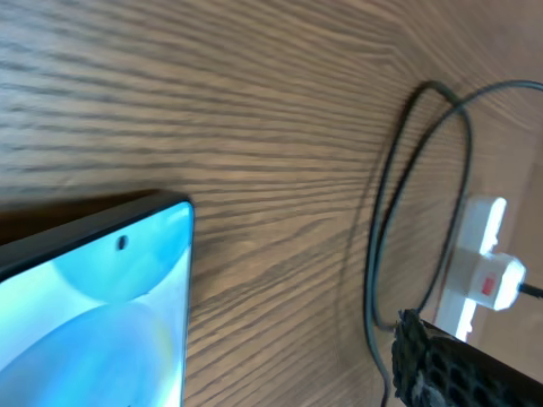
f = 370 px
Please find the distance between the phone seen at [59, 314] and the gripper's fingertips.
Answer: Approximately 4.0 cm.
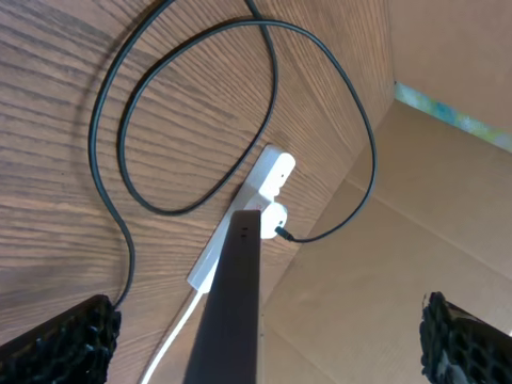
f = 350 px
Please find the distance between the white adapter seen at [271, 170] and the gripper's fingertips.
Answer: Approximately 32.1 cm.
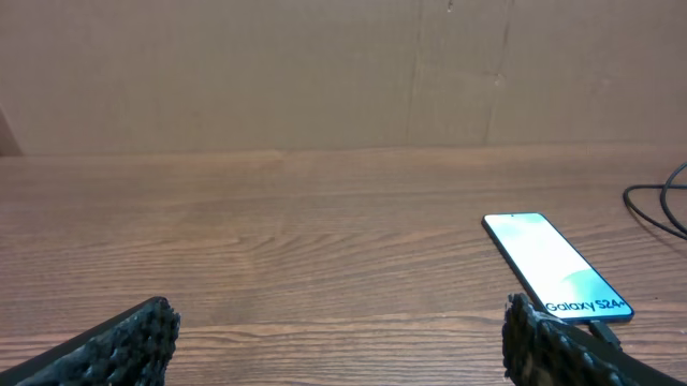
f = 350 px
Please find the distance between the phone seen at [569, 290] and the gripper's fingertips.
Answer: Approximately 31.0 cm.
